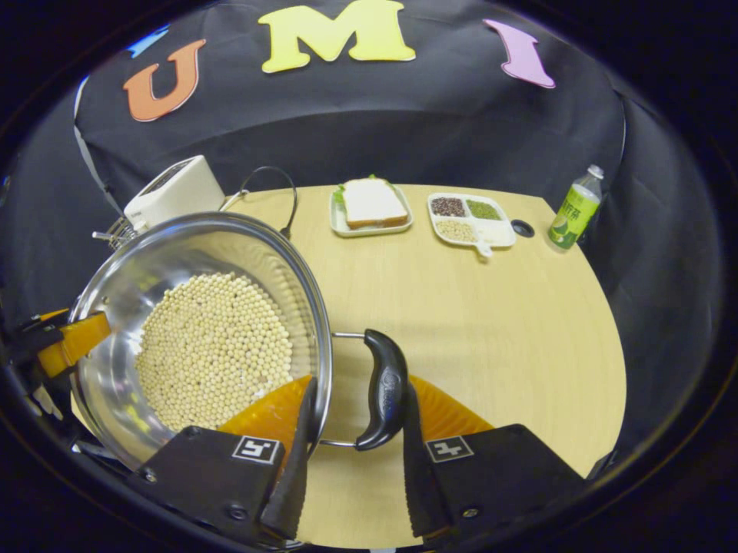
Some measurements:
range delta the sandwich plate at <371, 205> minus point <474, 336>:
121mm.
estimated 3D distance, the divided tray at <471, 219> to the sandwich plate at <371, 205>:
191mm.
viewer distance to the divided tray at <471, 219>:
431mm.
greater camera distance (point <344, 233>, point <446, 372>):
Point <344, 233>.
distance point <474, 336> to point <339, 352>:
182mm.
